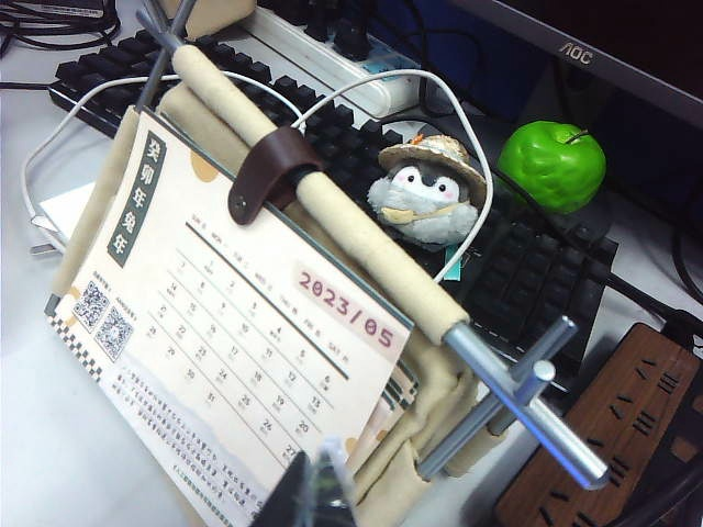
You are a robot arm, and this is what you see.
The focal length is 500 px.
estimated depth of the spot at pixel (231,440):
18.3cm
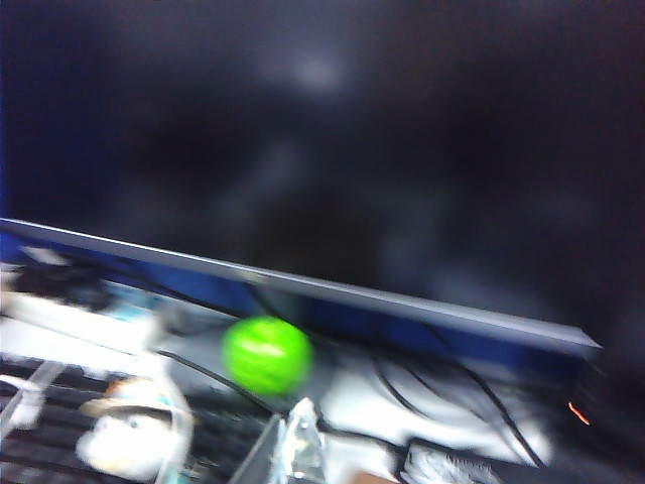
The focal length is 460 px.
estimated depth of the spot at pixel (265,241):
44.0cm
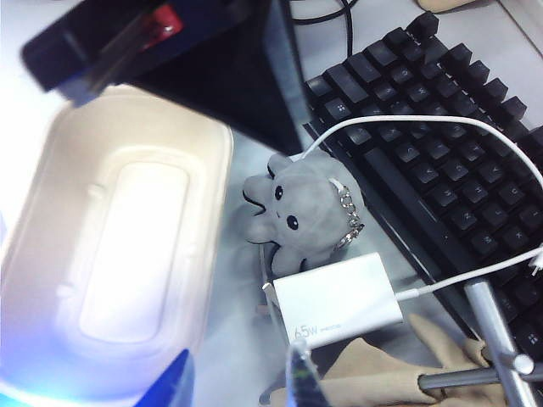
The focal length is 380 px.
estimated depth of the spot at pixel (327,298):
22.5cm
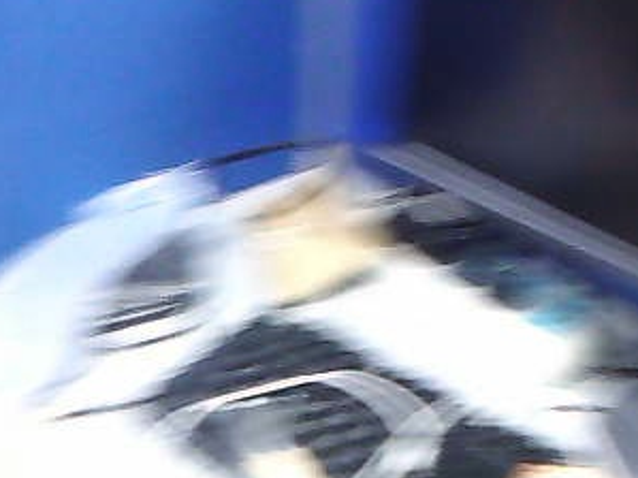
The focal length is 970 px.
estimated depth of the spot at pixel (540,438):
60.2cm
